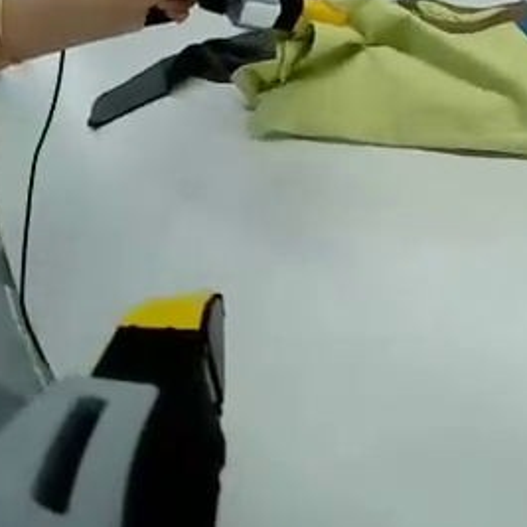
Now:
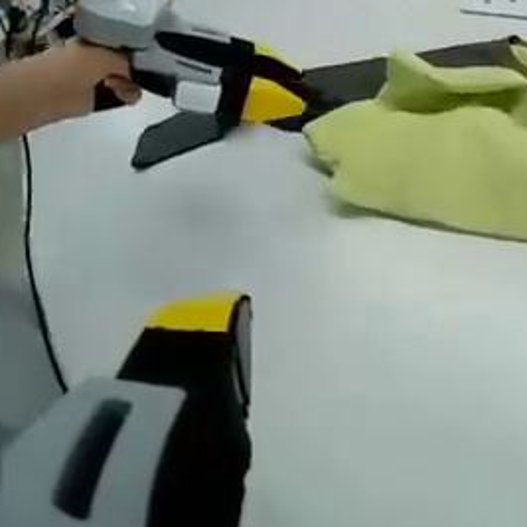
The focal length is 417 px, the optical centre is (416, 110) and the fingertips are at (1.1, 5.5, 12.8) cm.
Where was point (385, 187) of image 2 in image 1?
[301, 116]
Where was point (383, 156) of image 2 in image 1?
[300, 93]
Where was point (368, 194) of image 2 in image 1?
[286, 122]
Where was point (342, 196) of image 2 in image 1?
[265, 126]
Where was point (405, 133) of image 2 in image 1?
[320, 74]
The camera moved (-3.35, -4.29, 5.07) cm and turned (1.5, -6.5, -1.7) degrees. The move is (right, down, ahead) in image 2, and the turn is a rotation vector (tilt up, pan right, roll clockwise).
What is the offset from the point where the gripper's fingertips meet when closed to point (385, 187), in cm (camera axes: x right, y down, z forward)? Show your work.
In image 1: (301, 116)
Lens distortion: small
With the camera's turn undone = (301, 116) rotated by (-1.5, 6.5, 1.7) degrees = (350, 124)
Parallax in y = 124 - 187 = -63 px
Pixels from centre = 124 - 110 = 14 px
Depth = (focal length × move down - pixels from centre × move ahead) / parallax = (417 × (-4.29) - 14 × 5.07) / (-63) = (-1788.93 - 70.98) / (-63) = -1859.91 / (-63) = 29.5 cm
Right of the camera = (x - centre x) × depth / focal length = (385 - 416) × 29.5 / 417 = -2.2 cm
Down from the camera = (y - centre y) × depth / focal length = (187 - 110) × 29.5 / 417 = 5.4 cm
Offset = (right, down, depth) - fingertips = (-2.2, 5.4, 29.5) - (1.1, 5.5, 12.8) = (-3.3, -0.1, 16.7) cm
Between the fingers? no
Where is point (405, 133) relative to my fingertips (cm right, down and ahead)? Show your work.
In image 1: (320, 74)
Lens distortion: small
With the camera's turn undone = (320, 74) rotated by (-1.5, 6.5, 1.7) degrees = (370, 83)
Parallax in y = 83 - 133 = -50 px
Pixels from centre = 83 - 110 = -27 px
Depth = (focal length × move down - pixels from centre × move ahead) / parallax = (417 × (-4.29) - (-27) × 5.07) / (-50) = (-1788.93 - (-136.89)) / (-50) = -1652.04 / (-50) = 33.0 cm
Right of the camera = (x - centre x) × depth / focal length = (405 - 416) × 33.0 / 417 = -0.9 cm
Down from the camera = (y - centre y) × depth / focal length = (133 - 110) × 33.0 / 417 = 1.8 cm
Offset = (right, down, depth) - fingertips = (-0.9, 1.8, 33.0) - (1.1, 5.5, 12.8) = (-2.0, -3.7, 20.2) cm
Between the fingers? no
